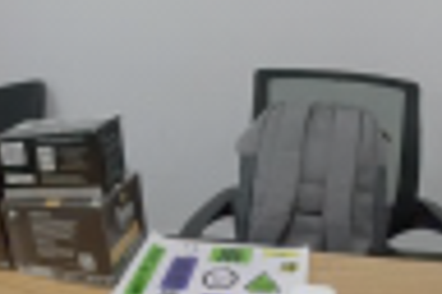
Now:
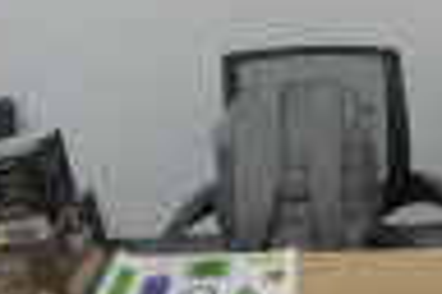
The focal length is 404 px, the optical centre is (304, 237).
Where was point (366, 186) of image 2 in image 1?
[374, 206]
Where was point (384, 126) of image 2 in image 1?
[397, 153]
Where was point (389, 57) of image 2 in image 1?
[408, 89]
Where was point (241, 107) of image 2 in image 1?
[268, 121]
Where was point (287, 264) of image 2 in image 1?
[301, 259]
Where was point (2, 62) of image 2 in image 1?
[39, 44]
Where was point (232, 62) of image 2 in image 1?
[264, 77]
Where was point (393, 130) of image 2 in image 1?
[405, 159]
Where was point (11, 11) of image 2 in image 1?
out of view
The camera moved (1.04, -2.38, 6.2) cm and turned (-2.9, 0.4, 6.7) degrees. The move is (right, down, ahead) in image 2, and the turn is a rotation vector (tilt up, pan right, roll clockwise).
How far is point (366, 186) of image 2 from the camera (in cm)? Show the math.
Same point in image 1: (374, 206)
Lens distortion: small
With the camera's turn undone = (374, 206) rotated by (2.9, -0.4, -6.7) degrees = (366, 178)
Parallax in y = 178 - 186 = -8 px, too small to triangulate
Estimated depth ≈ 79.1 cm
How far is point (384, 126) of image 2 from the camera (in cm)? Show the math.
Same point in image 1: (397, 153)
Lens distortion: too large to triangulate
Estimated depth ≈ 87.0 cm
